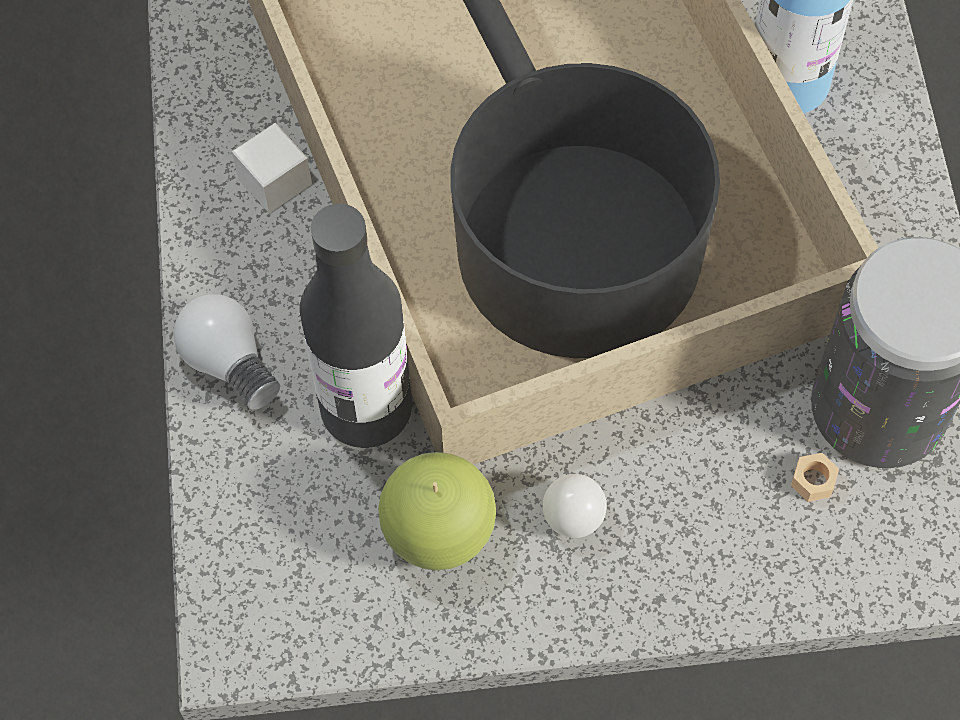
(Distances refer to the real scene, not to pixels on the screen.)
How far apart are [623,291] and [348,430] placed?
19.6 cm

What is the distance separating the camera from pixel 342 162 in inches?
49.39

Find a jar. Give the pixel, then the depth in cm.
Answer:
[893, 356], 110.6 cm

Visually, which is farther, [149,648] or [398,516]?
[149,648]

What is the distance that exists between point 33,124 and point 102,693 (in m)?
0.660

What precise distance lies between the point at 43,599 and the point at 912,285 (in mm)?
1067

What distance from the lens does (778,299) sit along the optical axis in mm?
1206

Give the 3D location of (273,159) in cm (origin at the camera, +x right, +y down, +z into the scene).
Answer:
(-13.9, -13.5, 130.1)

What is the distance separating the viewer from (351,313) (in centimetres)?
110.2

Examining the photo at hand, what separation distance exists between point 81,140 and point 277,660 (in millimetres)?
1083

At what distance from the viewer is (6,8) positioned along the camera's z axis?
2.211m

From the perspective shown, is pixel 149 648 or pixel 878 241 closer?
pixel 878 241

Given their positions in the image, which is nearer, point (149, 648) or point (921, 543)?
point (921, 543)

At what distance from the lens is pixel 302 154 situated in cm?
130.3

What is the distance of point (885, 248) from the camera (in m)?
1.131

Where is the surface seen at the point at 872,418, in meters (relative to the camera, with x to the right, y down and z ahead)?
(0.238, 0.035, 1.172)

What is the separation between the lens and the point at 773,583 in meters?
1.203

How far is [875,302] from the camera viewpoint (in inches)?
43.92

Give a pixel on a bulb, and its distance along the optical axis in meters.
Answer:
(224, 347), 1.232 meters
